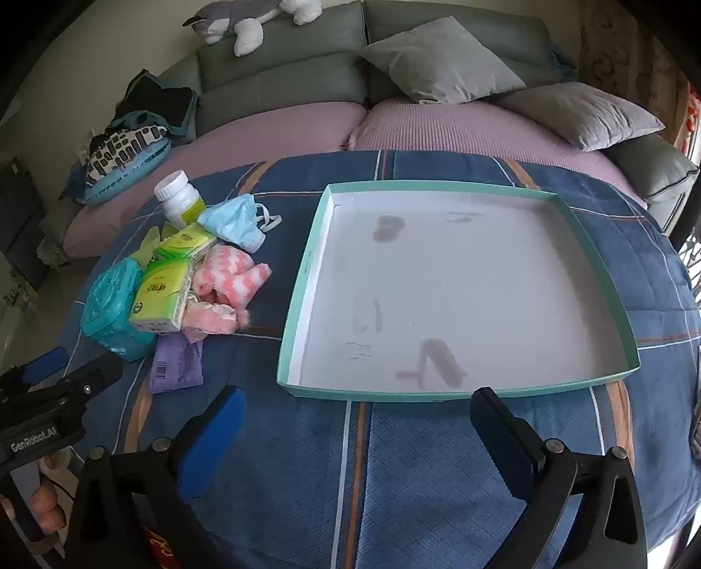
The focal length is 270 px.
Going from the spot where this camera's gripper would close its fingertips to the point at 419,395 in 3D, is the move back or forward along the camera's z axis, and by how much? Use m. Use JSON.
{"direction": "forward", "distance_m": 0.022}

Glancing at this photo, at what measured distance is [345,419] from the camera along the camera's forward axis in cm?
17.0

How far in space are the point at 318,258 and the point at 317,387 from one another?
0.124 m

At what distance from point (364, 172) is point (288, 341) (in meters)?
0.279

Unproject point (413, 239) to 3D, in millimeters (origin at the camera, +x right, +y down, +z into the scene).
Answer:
(59, -68, 256)

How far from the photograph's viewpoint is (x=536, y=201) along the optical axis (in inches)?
9.99

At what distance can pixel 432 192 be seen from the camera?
0.276 metres

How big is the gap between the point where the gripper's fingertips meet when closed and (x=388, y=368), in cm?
6.4

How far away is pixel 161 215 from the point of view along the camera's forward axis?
1.253 ft

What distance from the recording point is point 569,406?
0.470 ft

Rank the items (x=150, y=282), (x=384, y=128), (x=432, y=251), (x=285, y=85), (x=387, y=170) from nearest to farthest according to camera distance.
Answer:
(x=150, y=282)
(x=432, y=251)
(x=387, y=170)
(x=384, y=128)
(x=285, y=85)

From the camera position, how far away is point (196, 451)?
0.064 m

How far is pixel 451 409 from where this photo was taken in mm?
163

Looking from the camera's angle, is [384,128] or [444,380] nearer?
[444,380]

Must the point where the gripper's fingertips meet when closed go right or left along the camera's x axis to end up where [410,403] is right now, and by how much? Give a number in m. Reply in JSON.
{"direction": "right", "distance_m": 0.036}

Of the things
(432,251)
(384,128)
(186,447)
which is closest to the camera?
(186,447)

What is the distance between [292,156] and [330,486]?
53.8cm

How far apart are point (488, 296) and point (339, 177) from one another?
26.1 centimetres

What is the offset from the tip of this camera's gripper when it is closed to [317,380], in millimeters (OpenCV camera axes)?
(-27, 16, 61)

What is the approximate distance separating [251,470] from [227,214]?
24.5 cm

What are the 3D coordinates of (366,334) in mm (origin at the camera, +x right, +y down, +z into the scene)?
(9, 20, 206)

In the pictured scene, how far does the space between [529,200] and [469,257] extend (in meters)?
0.132

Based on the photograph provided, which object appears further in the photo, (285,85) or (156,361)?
(285,85)

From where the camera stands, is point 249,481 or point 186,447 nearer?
point 186,447

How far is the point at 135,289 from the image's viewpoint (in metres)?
0.194

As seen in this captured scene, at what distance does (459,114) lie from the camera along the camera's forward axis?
1.601 ft

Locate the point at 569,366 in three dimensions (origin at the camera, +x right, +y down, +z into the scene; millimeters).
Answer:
(171, 46, 160)
